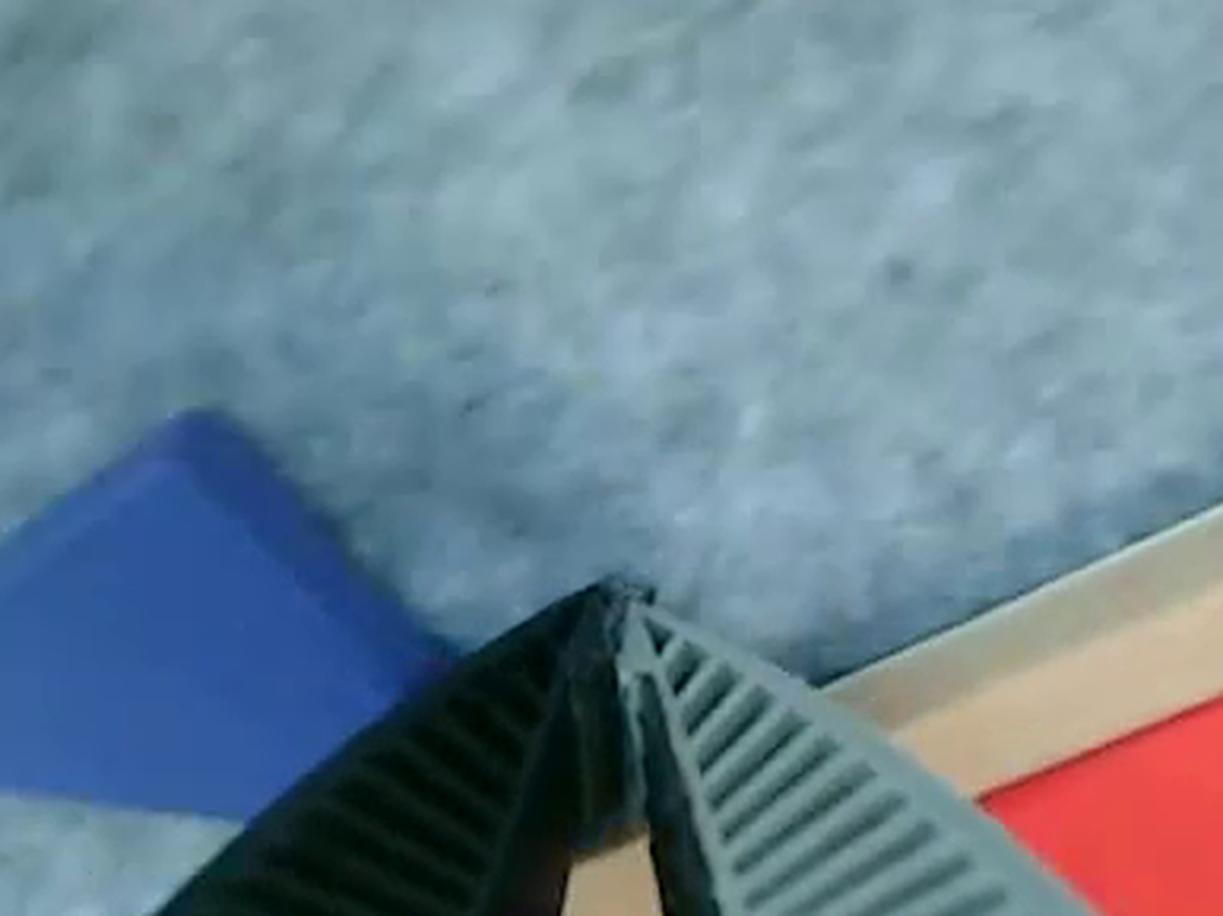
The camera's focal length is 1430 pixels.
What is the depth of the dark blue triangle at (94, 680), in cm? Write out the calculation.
Physical size ≈ 2.8 cm
Edge pixels: (1, 547), (186, 812)
Size in pixels = √((186 - 1)² + (812 - 547)²) = 323 px
Distance = focal length · physical size / size in pixels = 1430 · 2.8 / 323 = 12.4 cm
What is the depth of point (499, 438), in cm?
10.6
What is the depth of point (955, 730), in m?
0.11
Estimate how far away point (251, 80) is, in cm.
9.4
